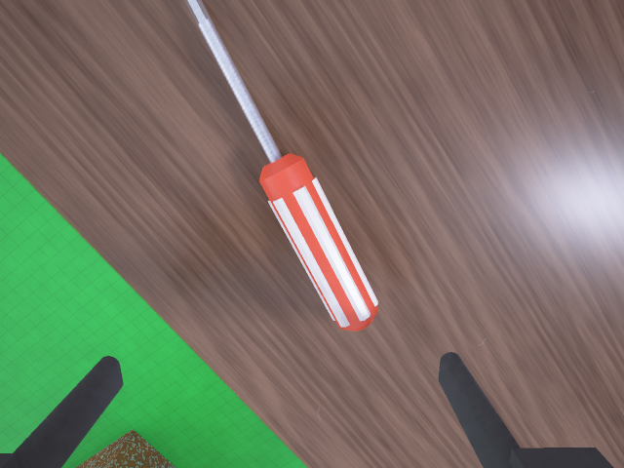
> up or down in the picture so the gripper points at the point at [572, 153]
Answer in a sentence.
In my own camera frame, to point at the point at [572, 153] I have to go up.
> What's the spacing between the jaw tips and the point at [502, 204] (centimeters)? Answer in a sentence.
Distance from the claw tips to the point at [502, 204] is estimated at 9.1 centimetres.
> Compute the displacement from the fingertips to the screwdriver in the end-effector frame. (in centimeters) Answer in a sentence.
To touch the screwdriver, the robot must shift its gripper 0.6 centimetres to the right, 4.6 centimetres up and 1.3 centimetres forward.
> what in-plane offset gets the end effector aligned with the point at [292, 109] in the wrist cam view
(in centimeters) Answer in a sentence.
Relative to where the gripper currently aims, the point at [292, 109] lies 0.3 centimetres to the right and 7.4 centimetres up.
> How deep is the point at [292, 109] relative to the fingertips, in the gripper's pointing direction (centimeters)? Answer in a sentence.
Measured along the approach axis, the fingertips are short of the point at [292, 109] by 2.9 centimetres.
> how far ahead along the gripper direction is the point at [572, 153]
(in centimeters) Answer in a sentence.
In the pointing direction, the distance still to close between the jaws and the point at [572, 153] is 2.9 centimetres.
